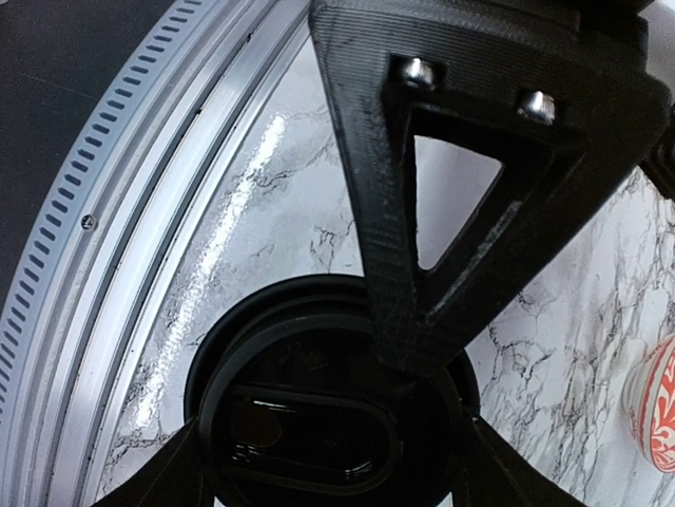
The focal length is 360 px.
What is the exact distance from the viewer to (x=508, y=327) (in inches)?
8.60

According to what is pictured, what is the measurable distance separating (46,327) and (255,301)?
0.673 feet

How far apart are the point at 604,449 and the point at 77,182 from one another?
1.512 feet

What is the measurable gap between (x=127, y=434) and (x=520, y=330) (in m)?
0.270

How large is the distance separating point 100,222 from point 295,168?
13.7 cm

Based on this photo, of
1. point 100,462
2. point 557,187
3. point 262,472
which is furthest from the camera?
point 100,462

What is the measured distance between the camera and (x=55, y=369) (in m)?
0.195

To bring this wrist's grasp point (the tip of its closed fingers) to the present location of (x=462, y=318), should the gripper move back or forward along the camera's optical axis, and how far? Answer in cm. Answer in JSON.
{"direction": "back", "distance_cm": 2.1}

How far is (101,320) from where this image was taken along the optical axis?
203 mm

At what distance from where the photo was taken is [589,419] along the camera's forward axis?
0.212 m

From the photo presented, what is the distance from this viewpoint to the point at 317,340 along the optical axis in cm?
9.1

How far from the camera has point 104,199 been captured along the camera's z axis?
214 millimetres

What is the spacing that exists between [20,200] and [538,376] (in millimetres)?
405

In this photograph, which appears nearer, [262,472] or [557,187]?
[557,187]

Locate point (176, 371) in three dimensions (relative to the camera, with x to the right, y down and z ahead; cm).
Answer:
(-9.3, 7.3, 20.1)

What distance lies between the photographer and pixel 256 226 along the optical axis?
217 mm

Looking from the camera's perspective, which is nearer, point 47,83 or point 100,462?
point 100,462

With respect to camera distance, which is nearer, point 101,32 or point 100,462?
point 100,462

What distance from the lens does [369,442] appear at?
86 mm

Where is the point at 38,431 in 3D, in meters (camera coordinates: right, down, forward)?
(-0.215, 0.133, 0.186)

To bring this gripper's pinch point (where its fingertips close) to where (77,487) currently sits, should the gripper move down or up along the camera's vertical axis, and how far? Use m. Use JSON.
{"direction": "down", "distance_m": 0.120}

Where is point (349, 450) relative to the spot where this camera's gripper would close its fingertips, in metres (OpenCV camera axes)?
(0.004, 0.001, -0.007)

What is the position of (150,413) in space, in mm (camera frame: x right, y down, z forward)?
(-112, 102, 195)

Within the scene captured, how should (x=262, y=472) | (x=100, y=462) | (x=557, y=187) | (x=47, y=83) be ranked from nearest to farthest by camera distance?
(x=557, y=187) → (x=262, y=472) → (x=100, y=462) → (x=47, y=83)

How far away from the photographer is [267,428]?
0.088 meters

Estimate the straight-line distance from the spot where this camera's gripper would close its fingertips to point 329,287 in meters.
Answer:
0.042

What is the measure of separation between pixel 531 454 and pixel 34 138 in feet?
1.478
